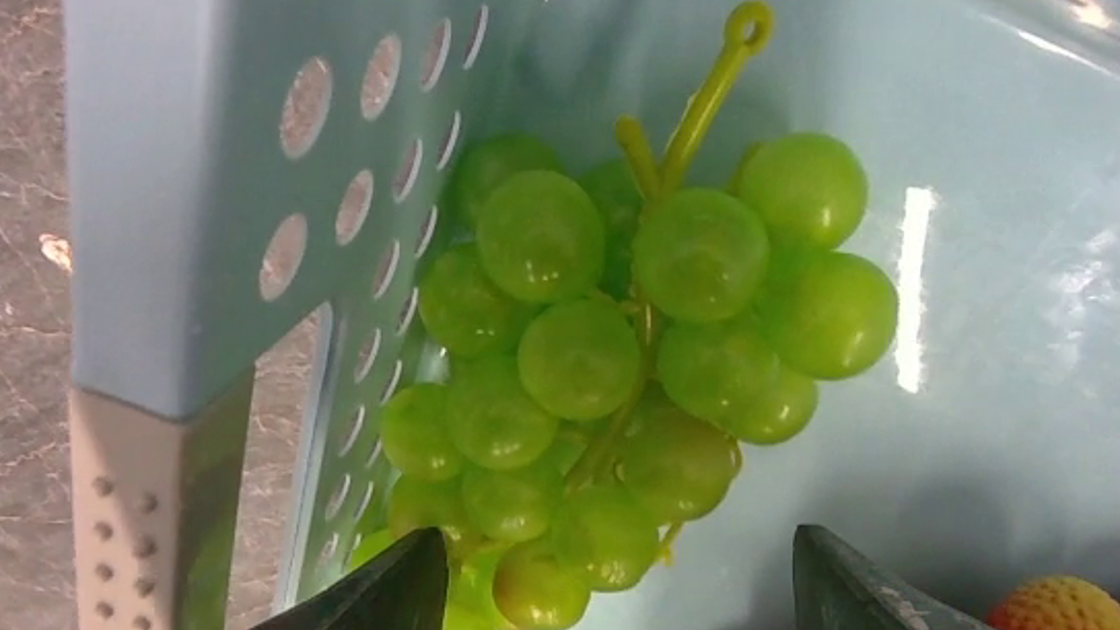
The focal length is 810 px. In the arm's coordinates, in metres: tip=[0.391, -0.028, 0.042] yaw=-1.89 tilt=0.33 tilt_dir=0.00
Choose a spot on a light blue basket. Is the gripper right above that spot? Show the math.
Light blue basket: at (1053, 106)
Going straight down, the gripper lands at: (615, 536)
Gap right in the image ≈ 0.067 m
Gap up in the image ≈ 0.073 m
Image right, in the arm's axes = (cos(yaw), sin(yaw)) = (cos(-1.89), sin(-1.89)) = (-0.314, -0.949)
Image up, in the arm's axes = (-sin(yaw), cos(yaw)) = (0.949, -0.314)
Move = gap right * image right + gap up * image up = 0.067 * (-0.314, -0.949) + 0.073 * (0.949, -0.314) = (0.048, -0.087) m
Target = tip + move = (0.391, -0.028) + (0.048, -0.087) = (0.439, -0.115) m
Distance to move = sqrt(0.048^2 + (-0.087)^2) = 0.099 m
Lined up (within 0.02 m)? 0.099 >= 0.02, so no
